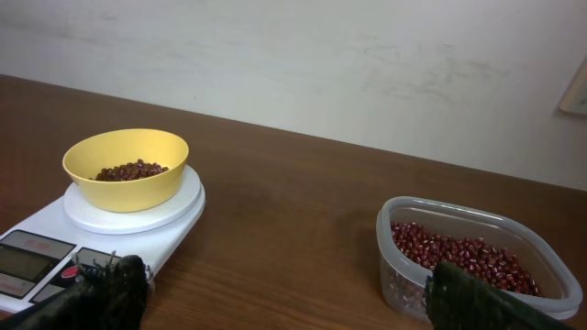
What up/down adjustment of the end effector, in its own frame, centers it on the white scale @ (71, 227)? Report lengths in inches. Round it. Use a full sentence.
In gripper coordinates, the vertical correction needed to align with the white scale @ (71, 227) is 4 in down.

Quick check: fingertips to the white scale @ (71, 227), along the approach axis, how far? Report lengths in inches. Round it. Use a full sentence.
The forward distance from the fingertips along the approach axis to the white scale @ (71, 227) is 7 in.

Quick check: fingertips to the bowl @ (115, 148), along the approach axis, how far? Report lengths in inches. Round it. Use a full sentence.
The forward distance from the fingertips along the approach axis to the bowl @ (115, 148) is 10 in.

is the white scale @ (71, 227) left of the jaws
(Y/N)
Y.

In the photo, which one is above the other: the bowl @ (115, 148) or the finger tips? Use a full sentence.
The bowl @ (115, 148) appears above the finger tips in the photo.

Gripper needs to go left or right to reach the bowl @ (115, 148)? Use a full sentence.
Relative to the gripper, the bowl @ (115, 148) is on the left.

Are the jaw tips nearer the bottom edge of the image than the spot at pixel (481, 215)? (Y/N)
Y.

